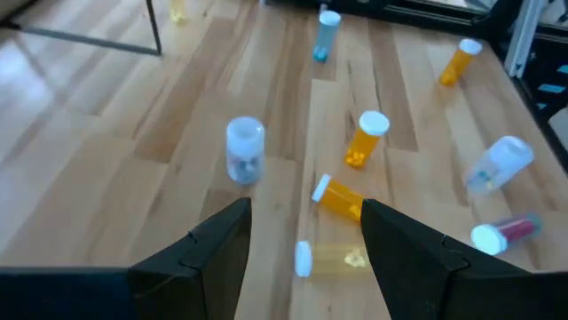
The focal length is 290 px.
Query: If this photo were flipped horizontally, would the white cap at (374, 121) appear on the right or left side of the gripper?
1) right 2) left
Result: 2)
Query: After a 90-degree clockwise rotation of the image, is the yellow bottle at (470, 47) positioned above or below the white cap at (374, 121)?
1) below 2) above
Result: 1)
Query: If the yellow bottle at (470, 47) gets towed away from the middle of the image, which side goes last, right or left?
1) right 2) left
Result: 2)
